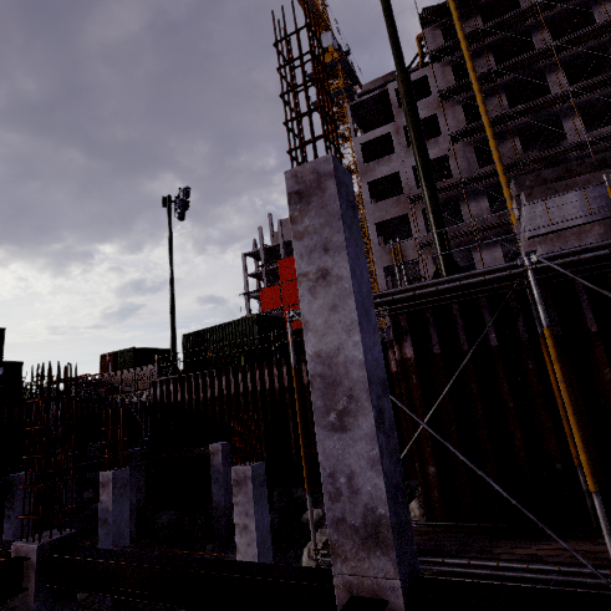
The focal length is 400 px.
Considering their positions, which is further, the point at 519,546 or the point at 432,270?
the point at 432,270

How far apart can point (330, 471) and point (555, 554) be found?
4.09 metres

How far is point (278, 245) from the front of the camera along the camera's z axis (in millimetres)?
68863

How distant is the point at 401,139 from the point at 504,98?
8266mm

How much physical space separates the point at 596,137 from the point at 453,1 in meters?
16.0

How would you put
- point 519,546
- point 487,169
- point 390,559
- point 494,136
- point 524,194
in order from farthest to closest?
point 487,169 > point 494,136 > point 524,194 > point 519,546 > point 390,559

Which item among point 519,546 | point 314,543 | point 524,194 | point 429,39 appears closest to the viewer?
point 519,546

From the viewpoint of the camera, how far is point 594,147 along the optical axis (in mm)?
27444

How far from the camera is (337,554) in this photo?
3666 mm

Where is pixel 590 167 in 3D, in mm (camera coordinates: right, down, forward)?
(7524, -3684, 10435)

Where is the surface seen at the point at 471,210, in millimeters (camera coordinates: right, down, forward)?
(12823, -7441, 30709)

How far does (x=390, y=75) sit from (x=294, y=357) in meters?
47.1

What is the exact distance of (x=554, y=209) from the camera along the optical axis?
1003 centimetres

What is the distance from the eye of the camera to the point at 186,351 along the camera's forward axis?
71.1ft

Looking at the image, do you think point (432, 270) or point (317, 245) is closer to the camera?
point (317, 245)

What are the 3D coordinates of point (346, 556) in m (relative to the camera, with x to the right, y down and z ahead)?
(0.35, 2.17, 3.63)

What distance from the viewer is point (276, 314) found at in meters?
66.5

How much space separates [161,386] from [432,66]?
110 feet

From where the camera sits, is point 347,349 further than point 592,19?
No

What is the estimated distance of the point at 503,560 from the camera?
5737mm

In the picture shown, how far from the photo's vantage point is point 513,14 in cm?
2933

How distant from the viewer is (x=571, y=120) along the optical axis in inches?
1112

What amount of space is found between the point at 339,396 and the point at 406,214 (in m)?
31.7
